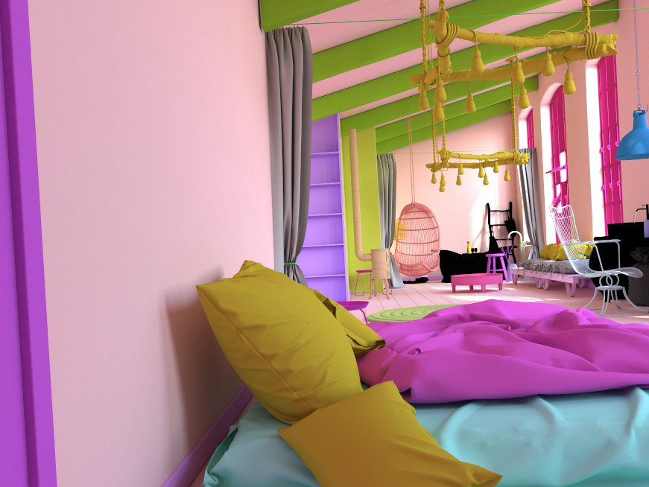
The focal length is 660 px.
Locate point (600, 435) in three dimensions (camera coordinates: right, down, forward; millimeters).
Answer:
(934, 653, 2207)

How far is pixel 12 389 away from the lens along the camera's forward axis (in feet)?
4.30

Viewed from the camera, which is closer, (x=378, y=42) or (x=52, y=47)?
(x=52, y=47)

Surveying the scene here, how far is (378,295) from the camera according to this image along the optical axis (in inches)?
461

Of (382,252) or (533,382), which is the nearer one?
(533,382)

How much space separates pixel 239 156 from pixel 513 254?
12.1 m

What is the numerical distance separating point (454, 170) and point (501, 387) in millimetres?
13382

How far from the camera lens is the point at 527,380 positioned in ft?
8.15

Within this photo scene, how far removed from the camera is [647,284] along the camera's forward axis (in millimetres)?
7583

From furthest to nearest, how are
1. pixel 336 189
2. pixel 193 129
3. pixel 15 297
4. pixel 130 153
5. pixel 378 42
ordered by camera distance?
1. pixel 336 189
2. pixel 378 42
3. pixel 193 129
4. pixel 130 153
5. pixel 15 297

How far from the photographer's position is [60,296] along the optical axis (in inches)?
59.5

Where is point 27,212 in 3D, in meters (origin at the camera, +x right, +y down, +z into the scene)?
(-0.61, -0.06, 1.37)

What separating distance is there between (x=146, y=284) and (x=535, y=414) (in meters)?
1.44

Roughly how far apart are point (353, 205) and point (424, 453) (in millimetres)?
9068

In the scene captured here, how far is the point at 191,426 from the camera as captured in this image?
8.41ft

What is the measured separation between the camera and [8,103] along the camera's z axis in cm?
135

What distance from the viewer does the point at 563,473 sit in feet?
7.07

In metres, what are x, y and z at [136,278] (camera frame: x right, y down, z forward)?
(-0.58, 0.11, 2.04)

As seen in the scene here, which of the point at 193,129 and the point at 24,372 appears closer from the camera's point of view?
the point at 24,372

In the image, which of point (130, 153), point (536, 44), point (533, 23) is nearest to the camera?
point (130, 153)

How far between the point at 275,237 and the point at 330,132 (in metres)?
5.21

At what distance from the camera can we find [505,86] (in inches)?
521

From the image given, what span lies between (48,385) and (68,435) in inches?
6.4
